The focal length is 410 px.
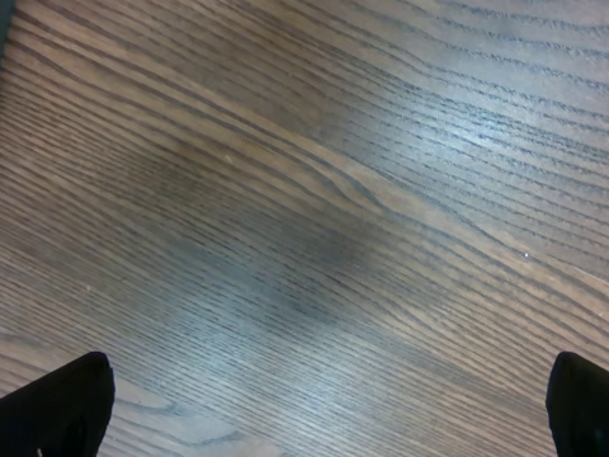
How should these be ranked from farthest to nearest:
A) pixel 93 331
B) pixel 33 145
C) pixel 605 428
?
pixel 93 331
pixel 33 145
pixel 605 428

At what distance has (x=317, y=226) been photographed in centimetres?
19.7

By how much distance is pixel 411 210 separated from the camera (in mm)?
192

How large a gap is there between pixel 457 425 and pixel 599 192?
0.458 feet

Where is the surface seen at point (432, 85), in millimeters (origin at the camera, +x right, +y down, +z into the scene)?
(56, -63, 178)

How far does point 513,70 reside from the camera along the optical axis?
174 millimetres

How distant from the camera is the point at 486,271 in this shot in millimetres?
196

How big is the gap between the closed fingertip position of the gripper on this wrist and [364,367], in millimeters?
128

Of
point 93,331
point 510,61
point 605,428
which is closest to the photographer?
point 605,428

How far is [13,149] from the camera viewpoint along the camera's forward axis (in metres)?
0.200

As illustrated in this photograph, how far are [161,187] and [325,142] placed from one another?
80 millimetres

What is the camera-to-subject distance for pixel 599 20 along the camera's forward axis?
6.53 inches

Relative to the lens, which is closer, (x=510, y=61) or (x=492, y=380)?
(x=510, y=61)

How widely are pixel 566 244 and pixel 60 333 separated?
261mm

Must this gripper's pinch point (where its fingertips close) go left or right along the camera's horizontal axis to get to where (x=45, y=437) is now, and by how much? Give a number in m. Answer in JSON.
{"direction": "left", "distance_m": 0.051}

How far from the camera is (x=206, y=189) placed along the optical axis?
19.7cm

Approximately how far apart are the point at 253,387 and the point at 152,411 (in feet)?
0.195

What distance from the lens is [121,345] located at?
22.2 cm

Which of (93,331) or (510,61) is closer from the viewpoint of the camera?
(510,61)

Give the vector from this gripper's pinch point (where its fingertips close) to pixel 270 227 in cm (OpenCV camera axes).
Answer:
(-2.0, -3.4, 10.4)

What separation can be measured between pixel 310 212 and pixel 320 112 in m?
0.046

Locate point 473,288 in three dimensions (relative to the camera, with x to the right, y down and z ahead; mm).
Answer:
(83, 30, 199)

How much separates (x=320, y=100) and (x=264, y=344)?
0.409 feet

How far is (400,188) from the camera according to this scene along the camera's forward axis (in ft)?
0.623

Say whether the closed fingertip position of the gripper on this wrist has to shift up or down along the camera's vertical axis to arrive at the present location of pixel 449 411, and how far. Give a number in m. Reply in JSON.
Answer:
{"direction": "down", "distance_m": 0.065}

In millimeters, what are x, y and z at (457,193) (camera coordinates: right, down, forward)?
(71, -16, 188)
